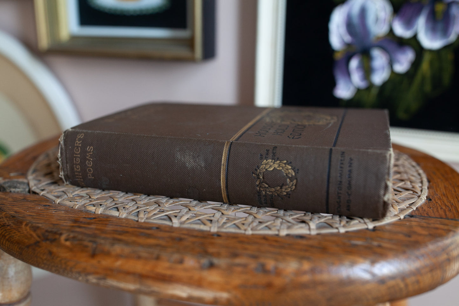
Query: How far does the camera sit from the antique book, in inches?
Result: 12.9 inches
Query: I'm curious how long the antique book is. (in inches)
Result: 7.7 inches
